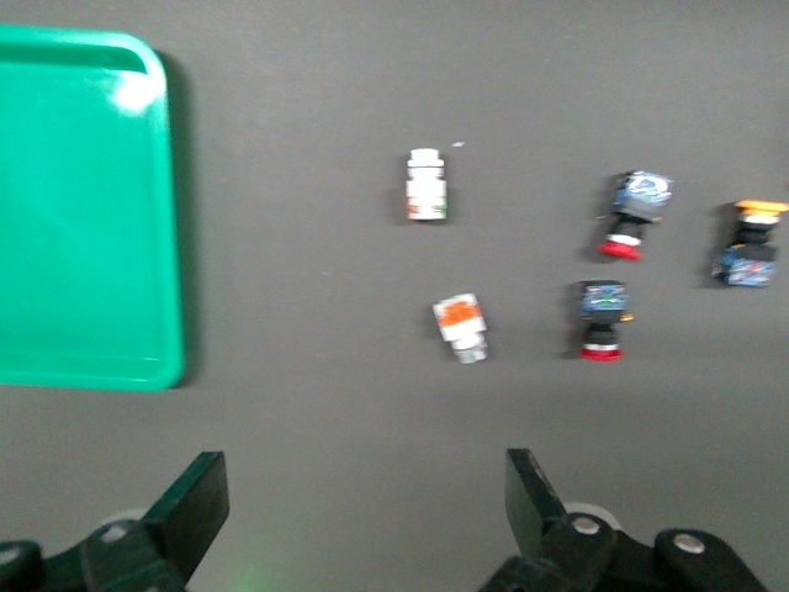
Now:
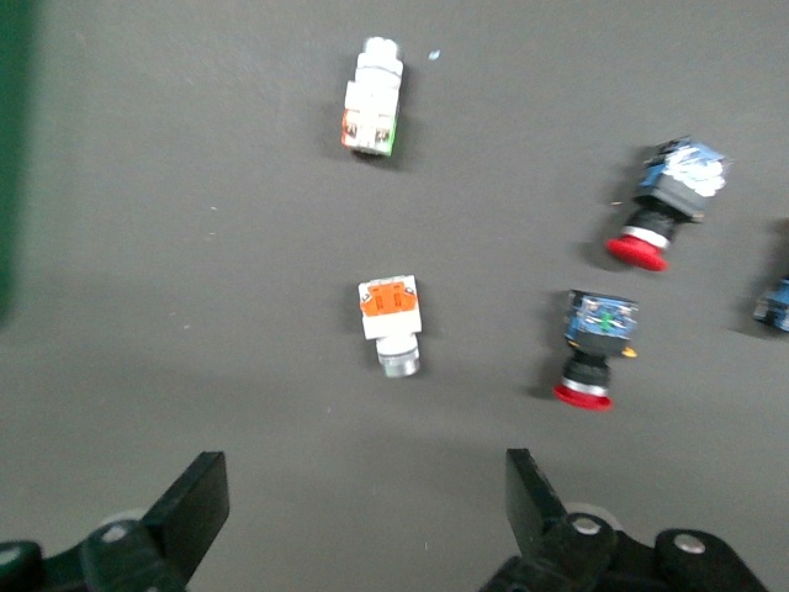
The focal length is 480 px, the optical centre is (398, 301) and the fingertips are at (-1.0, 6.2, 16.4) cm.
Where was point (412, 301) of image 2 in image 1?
[474, 311]
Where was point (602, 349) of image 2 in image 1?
[607, 319]
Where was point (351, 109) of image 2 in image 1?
[412, 196]
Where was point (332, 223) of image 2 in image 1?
[409, 268]
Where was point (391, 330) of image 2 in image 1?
[462, 333]
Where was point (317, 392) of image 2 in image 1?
[417, 383]
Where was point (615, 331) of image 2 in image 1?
[614, 305]
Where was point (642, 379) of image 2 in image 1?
[640, 332]
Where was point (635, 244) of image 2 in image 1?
[615, 246]
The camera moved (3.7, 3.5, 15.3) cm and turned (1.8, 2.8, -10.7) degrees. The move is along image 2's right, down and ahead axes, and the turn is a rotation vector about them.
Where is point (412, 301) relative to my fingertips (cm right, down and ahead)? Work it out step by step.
In image 1: (474, 311)
Lens distortion: small
With the camera's turn undone = (474, 311) rotated by (-1.8, -2.8, 10.7) degrees = (446, 338)
Parallax in y = 338 − 301 = 37 px
Pixels from centre = 338 − 301 = 37 px
Depth = (focal length × move down − pixels from centre × move ahead) ÷ parallax = (480 × 3.5 − 37 × 15.3) ÷ 37 = (1680 − 566.1) ÷ 37 = 1113.9 ÷ 37 = 30.1 cm
Right of the camera = (x − centre x) × depth ÷ focal length = (412 − 398) × 30.1 ÷ 480 = 0.9 cm
Down from the camera = (y − centre y) × depth ÷ focal length = (301 − 301) × 30.1 ÷ 480 = 0.0 cm
From the fingertips = (right, down, depth) − fingertips = (0.9, 0.0, 30.1) − (-1.0, 6.2, 16.4) = (1.9, -6.2, 13.7) cm
Is that point where the fingertips would close? no
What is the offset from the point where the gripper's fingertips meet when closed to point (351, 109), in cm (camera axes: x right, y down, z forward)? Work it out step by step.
In image 1: (412, 196)
Lens distortion: small
With the camera's turn undone = (412, 196) rotated by (-1.8, -2.8, 10.7) degrees = (406, 214)
Parallax in y = 214 − 109 = 105 px
Pixels from centre = 214 − 301 = -87 px
Depth = (focal length × move down − pixels from centre × move ahead) ÷ parallax = (480 × 3.5 − (-87) × 15.3) ÷ 105 = (1680 − (-1331.1)) ÷ 105 = 3011.1 ÷ 105 = 28.7 cm
Right of the camera = (x − centre x) × depth ÷ focal length = (351 − 398) × 28.7 ÷ 480 = -2.8 cm
Down from the camera = (y − centre y) × depth ÷ focal length = (109 − 301) × 28.7 ÷ 480 = -11.5 cm
From the fingertips = (right, down, depth) − fingertips = (-2.8, -11.5, 28.7) − (-1.0, 6.2, 16.4) = (-1.8, -17.7, 12.3) cm
Is that point where the fingertips would close? no
